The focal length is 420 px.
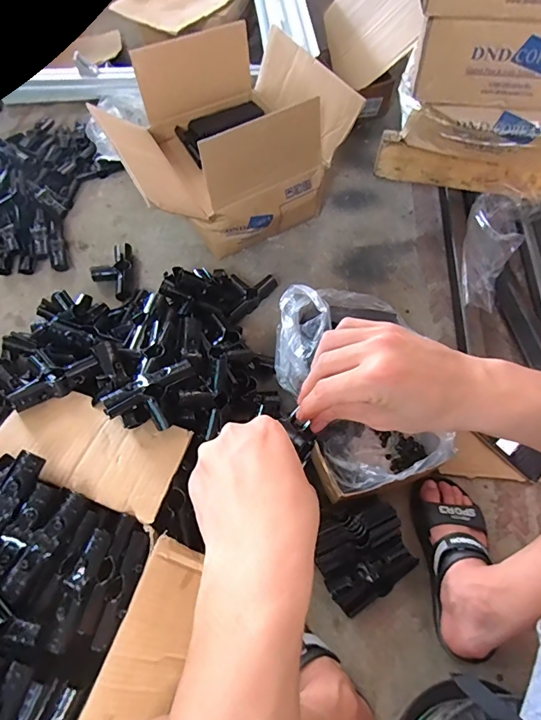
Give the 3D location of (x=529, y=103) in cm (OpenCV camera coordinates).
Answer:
(46.8, -46.5, 76.7)

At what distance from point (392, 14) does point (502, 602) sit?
1.319 meters

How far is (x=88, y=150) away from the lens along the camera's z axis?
41.23 inches

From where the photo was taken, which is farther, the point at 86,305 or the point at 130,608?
the point at 86,305

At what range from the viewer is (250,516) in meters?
0.233

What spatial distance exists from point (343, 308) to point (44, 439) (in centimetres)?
52.7

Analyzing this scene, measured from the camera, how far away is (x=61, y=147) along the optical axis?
41.59 inches

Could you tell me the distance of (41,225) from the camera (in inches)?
36.58

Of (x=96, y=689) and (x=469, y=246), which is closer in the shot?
(x=96, y=689)

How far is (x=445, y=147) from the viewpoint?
0.890 metres

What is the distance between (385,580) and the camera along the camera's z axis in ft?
1.994

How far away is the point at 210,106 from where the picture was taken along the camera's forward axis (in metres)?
1.005

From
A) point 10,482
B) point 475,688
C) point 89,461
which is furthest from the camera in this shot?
point 89,461

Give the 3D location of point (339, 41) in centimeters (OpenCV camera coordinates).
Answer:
(20.1, -93.6, 124.3)

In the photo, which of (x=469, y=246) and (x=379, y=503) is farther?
(x=469, y=246)

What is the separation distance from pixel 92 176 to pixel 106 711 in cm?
105.6

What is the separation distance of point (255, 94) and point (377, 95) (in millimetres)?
389

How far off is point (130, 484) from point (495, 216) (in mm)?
987

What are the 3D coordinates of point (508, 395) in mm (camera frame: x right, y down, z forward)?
(167, 25, 298)

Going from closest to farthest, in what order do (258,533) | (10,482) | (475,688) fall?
(258,533), (475,688), (10,482)

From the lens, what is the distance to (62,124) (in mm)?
1131

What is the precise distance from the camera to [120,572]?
0.521 m

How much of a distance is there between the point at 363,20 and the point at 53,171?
905mm
